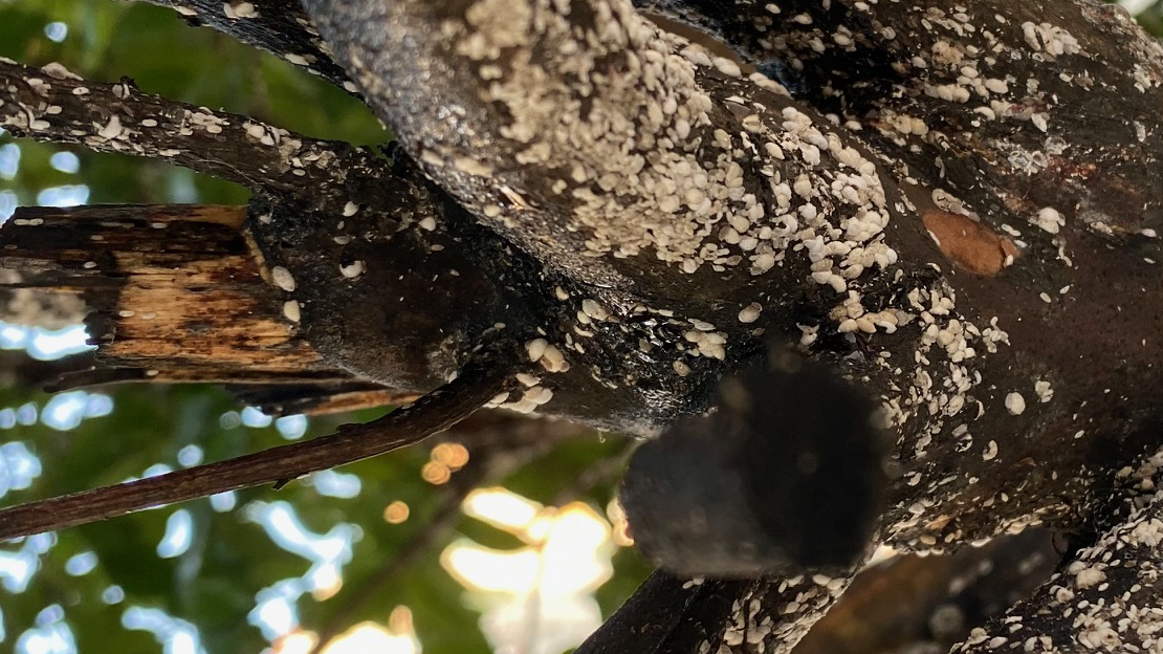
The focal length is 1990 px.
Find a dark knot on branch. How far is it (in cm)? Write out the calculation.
Pixel: (763, 477)
Endpoints: (634, 529), (881, 431)
Apparent size = sqrt((881 - 634)**2 + (529 - 431)**2) = 266 px
True size ~ 2.9 cm
Depth = focal length * true size / apparent size = 1990 * 2.9 / 266 = 21.7 cm
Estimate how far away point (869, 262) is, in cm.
26.5
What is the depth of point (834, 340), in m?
0.265
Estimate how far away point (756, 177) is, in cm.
25.4
